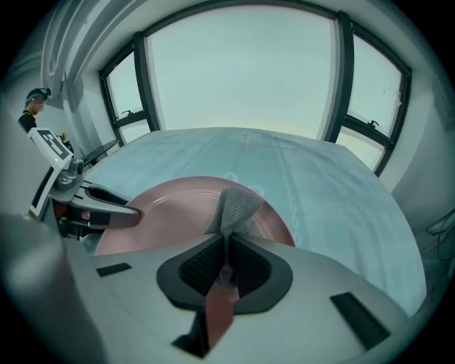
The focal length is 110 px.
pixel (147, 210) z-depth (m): 0.160
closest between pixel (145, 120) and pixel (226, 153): pixel (226, 153)
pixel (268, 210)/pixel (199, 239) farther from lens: pixel (268, 210)
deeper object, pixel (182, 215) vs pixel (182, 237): pixel (182, 215)
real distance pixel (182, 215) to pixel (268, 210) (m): 0.133
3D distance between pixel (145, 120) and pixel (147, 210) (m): 1.328
